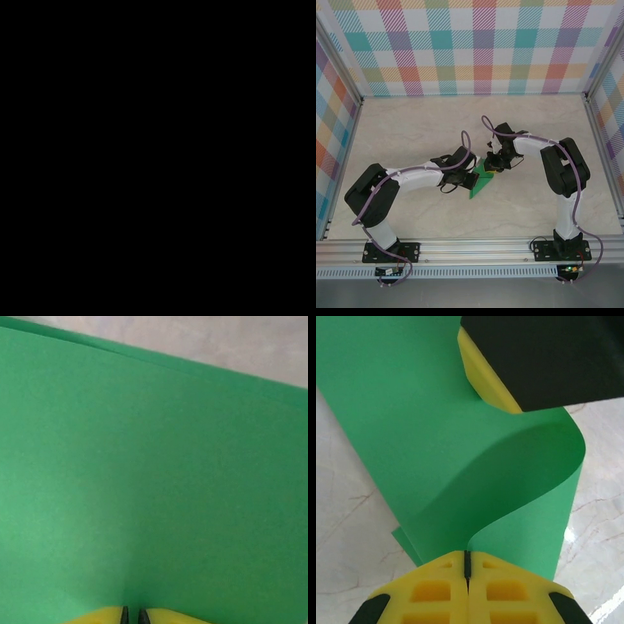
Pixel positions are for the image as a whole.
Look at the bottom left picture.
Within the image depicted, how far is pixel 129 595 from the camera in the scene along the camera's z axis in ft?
0.294

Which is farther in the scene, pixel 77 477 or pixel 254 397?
pixel 77 477

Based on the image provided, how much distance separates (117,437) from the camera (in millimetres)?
74

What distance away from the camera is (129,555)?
0.277 feet

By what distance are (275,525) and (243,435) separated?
1.6 cm

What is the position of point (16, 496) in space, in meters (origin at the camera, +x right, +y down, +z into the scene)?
(-0.034, 0.006, 0.093)

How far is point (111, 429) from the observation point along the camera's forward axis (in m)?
0.074

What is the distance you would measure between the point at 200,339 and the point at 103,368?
1.9 cm

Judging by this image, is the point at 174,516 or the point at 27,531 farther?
the point at 27,531

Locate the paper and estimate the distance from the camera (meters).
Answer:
(135, 498), 0.078 meters

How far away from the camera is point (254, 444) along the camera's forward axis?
6.3 cm

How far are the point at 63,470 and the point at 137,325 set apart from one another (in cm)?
3.4

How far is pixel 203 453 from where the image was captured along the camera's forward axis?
0.223ft

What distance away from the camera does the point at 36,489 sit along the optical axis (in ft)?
0.292

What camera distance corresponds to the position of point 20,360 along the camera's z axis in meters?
0.077

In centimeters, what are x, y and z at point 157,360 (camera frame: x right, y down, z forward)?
(0.1, -1.9, 6.7)
